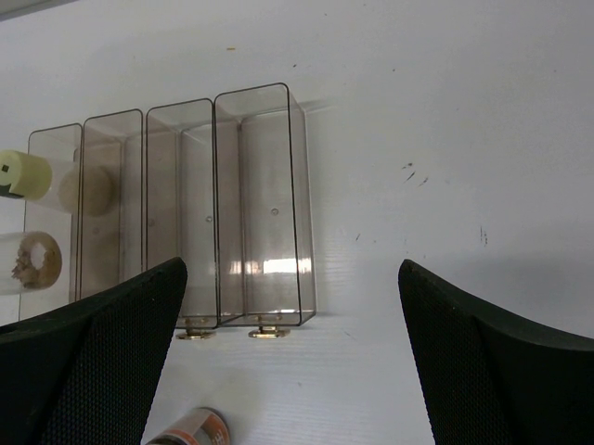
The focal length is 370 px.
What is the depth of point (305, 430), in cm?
36.4
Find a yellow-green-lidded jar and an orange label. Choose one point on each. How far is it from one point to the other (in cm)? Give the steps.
Yellow-green-lidded jar: pixel (22, 174), depth ~ 35.0 cm
Orange label: pixel (188, 429), depth ~ 34.3 cm
Offset across the image ~ 29.4 cm
Depth offset = 35.0 - 34.3 = 0.7 cm
Total distance = sqrt(offset across the image**2 + depth offset**2) = sqrt(29.4**2 + 0.7**2) = 29.4 cm
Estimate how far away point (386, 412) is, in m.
0.347
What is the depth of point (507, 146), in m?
0.346
